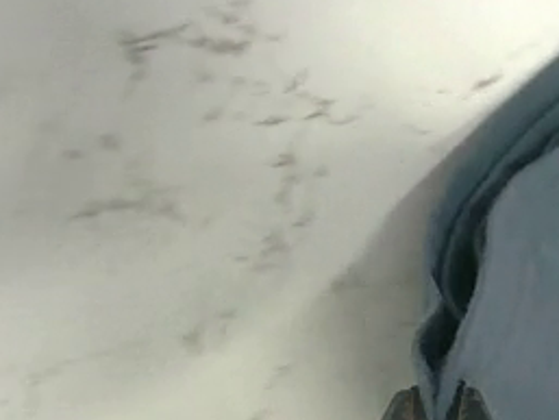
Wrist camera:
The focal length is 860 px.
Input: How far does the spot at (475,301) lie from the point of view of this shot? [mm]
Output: Around 194 millimetres.
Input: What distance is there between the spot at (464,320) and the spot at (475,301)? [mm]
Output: Around 5 millimetres.
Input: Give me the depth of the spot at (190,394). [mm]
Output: Around 172 millimetres.
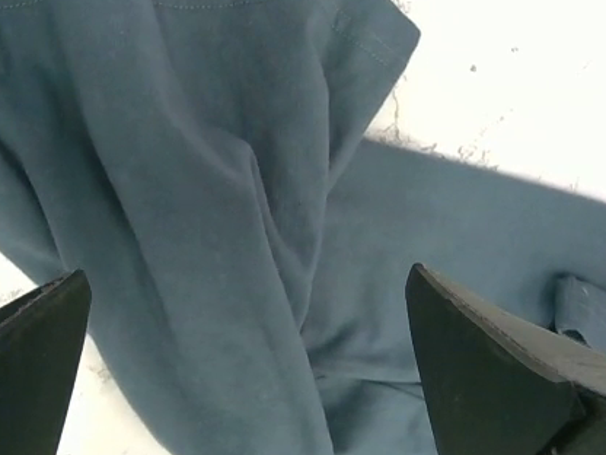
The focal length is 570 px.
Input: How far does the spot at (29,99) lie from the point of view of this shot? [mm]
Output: Around 178 millimetres.
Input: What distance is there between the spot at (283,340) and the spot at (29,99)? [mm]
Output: Around 116 millimetres.
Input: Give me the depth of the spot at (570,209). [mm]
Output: Around 285 millimetres.
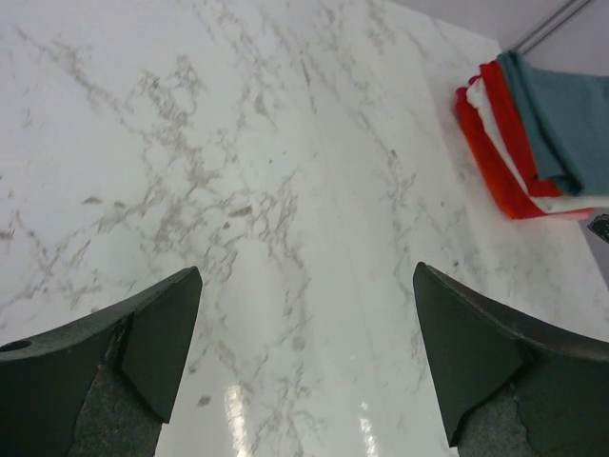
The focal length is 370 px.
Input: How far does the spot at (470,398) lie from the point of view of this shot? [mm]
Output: Around 98 millimetres.
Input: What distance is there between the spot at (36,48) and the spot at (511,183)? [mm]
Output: Around 580 millimetres.
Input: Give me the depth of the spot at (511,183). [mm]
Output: Around 535 millimetres.
